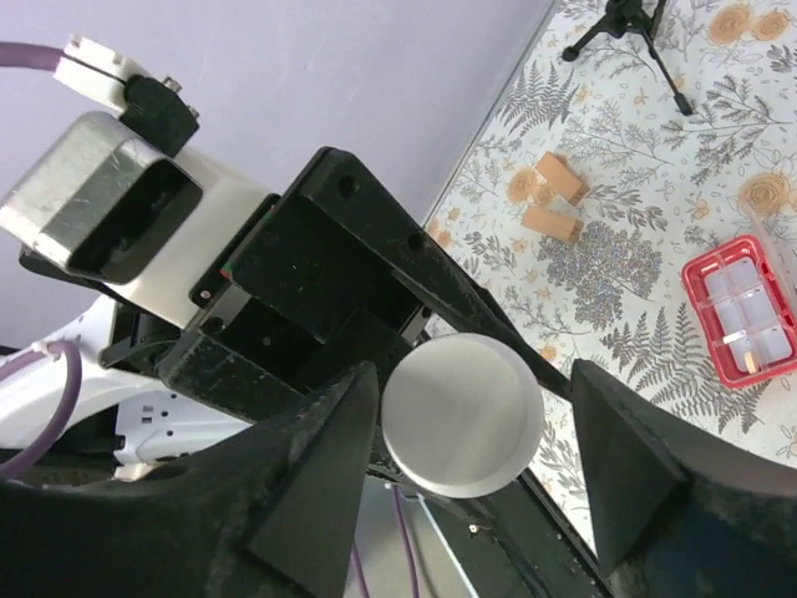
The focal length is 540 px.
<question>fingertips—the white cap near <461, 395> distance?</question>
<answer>approx 7 millimeters</answer>
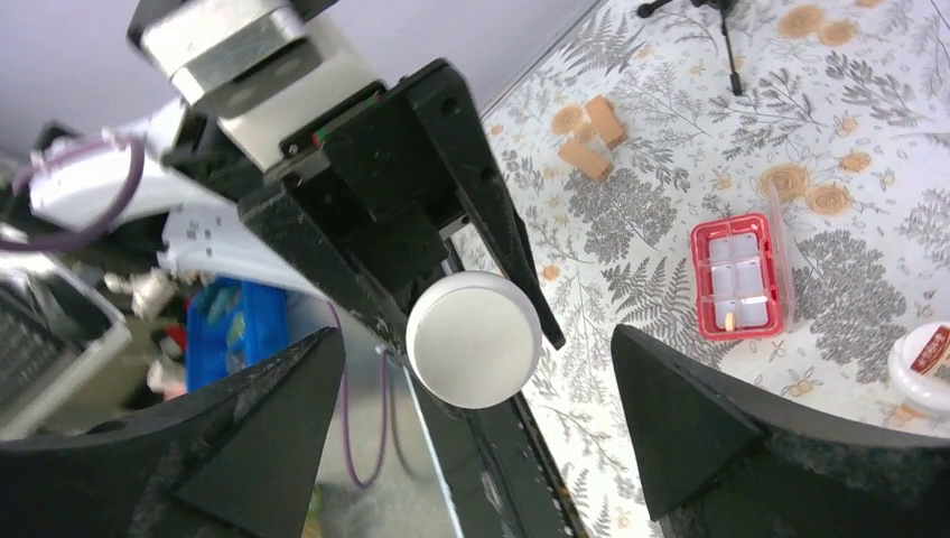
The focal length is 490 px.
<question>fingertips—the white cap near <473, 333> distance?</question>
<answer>approx 16 millimeters</answer>
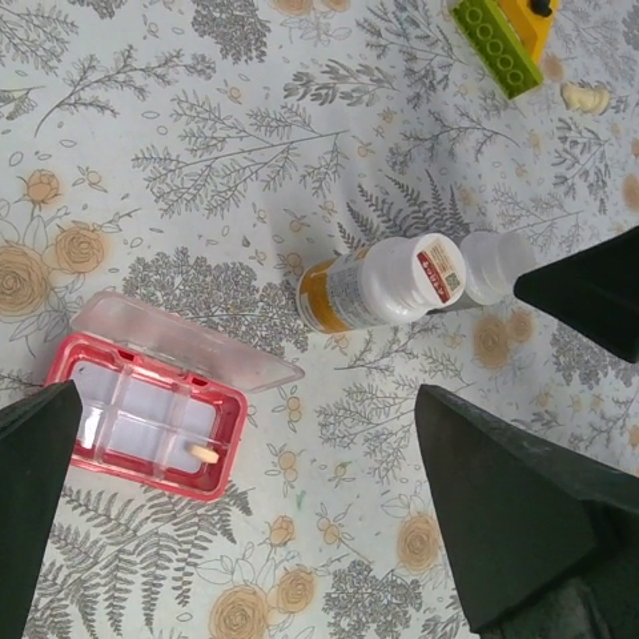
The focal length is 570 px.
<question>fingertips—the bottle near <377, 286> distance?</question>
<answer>approx 182 millimeters</answer>
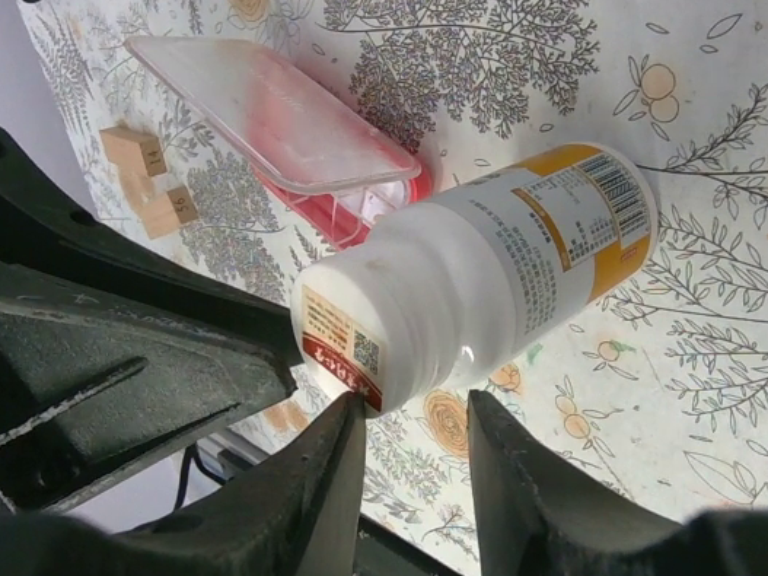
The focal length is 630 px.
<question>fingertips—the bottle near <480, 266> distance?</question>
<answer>approx 36 millimeters</answer>
